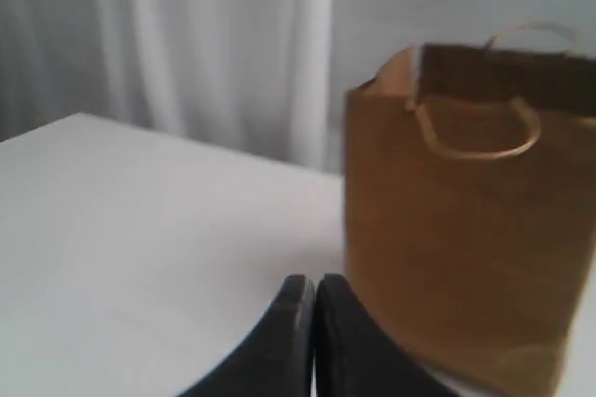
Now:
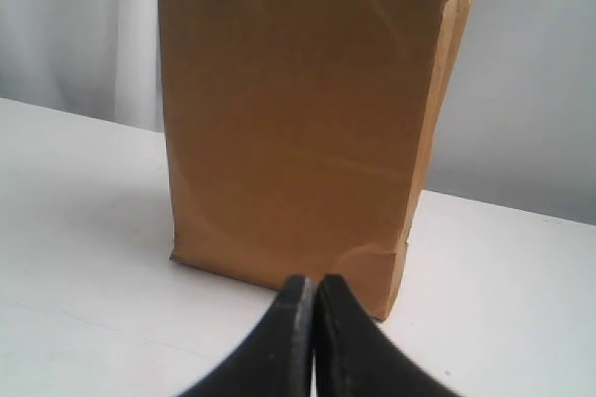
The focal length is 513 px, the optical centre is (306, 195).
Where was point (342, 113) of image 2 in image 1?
[509, 226]
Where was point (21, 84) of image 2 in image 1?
[215, 119]
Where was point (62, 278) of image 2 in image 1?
hidden
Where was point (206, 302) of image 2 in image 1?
hidden
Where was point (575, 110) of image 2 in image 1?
out of view
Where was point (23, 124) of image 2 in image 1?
[219, 161]
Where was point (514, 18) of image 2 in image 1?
out of view
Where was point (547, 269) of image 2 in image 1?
out of view
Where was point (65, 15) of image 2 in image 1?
[250, 62]
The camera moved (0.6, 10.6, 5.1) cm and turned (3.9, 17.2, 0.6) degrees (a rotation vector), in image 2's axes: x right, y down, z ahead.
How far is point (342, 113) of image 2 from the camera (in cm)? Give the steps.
In image 1: (509, 226)
Lens distortion: small
Without the rotation = (509, 226) rotated by (-3.9, -17.2, -0.6) degrees = (346, 257)
Disparity in y = 257 - 113 = 144 px
Pixels from centre = 257 - 195 = 62 px
Depth = (focal length * move down - pixels from centre * move ahead) / disparity = (513 * 10.6 - 62 * 5.1) / 144 = (5437.8 - 316.2) / 144 = 5121.6 / 144 = 35.6 cm
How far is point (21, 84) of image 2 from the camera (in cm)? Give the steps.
In image 1: (215, 119)
Lens distortion: small
Without the rotation = (215, 119) rotated by (-3.9, -17.2, -0.6) degrees = (42, 150)
Disparity in y = 150 - 84 = 66 px
Pixels from centre = 150 - 195 = -45 px
Depth = (focal length * move down - pixels from centre * move ahead) / disparity = (513 * 10.6 - (-45) * 5.1) / 66 = (5437.8 - (-229.5)) / 66 = 5667.3 / 66 = 85.9 cm
